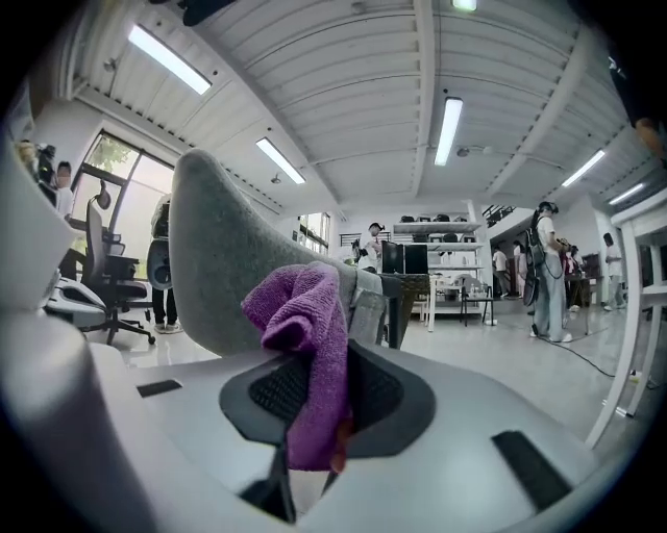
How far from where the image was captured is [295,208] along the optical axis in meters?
4.642

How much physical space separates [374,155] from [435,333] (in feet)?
10.165

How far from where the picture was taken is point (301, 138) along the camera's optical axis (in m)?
2.233

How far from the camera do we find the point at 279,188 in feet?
12.358

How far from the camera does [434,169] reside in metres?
2.622

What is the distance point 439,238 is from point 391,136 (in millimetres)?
2151

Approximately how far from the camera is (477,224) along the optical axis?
249.8 cm

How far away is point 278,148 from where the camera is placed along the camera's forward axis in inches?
94.77

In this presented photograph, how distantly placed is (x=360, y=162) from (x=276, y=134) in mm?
1613

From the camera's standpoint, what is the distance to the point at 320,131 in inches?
82.16

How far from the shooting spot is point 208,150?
218.5 centimetres

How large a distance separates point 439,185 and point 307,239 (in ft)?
14.461

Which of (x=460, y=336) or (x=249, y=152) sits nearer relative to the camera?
(x=460, y=336)

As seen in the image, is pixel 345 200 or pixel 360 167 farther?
pixel 345 200

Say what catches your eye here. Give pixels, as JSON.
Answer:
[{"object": "cloth", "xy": [306, 344]}]

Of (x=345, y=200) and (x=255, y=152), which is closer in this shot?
(x=255, y=152)

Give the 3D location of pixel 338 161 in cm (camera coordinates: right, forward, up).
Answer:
(8.8, 279.1, 199.5)

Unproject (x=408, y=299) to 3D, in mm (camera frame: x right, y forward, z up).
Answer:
(278, 553, -136)
